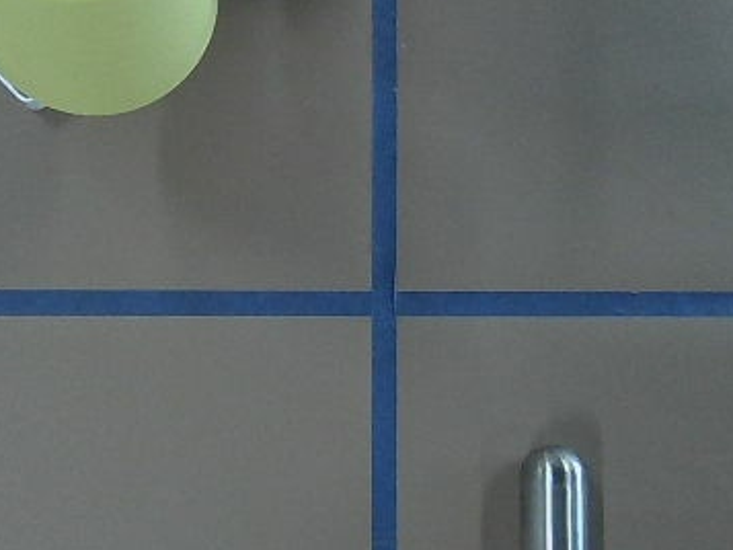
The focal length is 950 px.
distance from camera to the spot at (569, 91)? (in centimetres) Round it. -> 39cm.
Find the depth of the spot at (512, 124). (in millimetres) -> 384mm.
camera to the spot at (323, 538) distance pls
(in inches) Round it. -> 14in.
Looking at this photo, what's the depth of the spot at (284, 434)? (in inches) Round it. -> 14in.
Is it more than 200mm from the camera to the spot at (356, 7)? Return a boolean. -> True
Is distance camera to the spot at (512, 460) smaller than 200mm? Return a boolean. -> False
